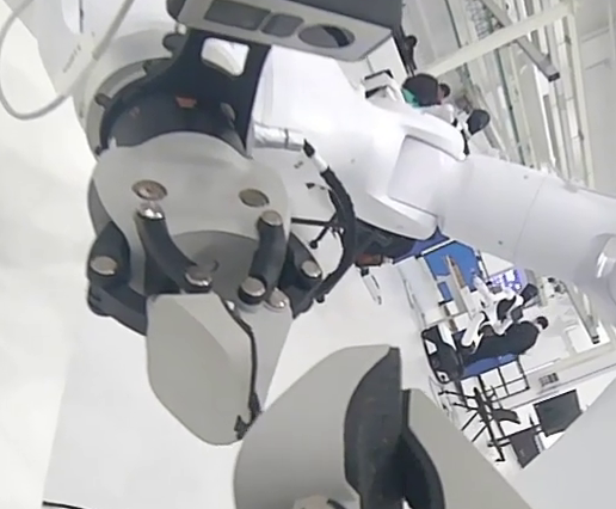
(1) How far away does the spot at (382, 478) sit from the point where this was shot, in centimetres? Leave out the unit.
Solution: 10.8
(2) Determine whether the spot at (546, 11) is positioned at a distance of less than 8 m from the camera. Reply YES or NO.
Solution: YES
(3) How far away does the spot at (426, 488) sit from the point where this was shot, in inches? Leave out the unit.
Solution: 3.8
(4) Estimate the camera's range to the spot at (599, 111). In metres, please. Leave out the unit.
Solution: 6.181
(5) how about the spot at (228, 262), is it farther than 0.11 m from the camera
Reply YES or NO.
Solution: YES
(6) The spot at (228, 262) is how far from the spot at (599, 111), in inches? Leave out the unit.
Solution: 271.8
